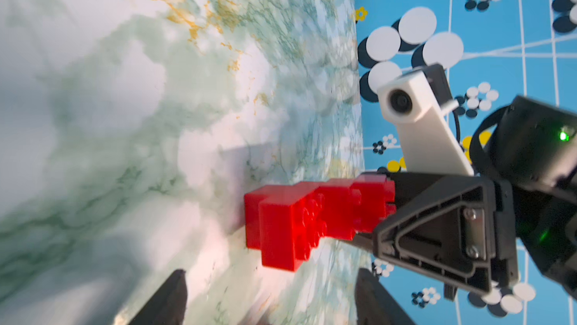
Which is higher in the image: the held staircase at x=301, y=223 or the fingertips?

The held staircase at x=301, y=223.

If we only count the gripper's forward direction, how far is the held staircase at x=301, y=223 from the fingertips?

1.6 in.

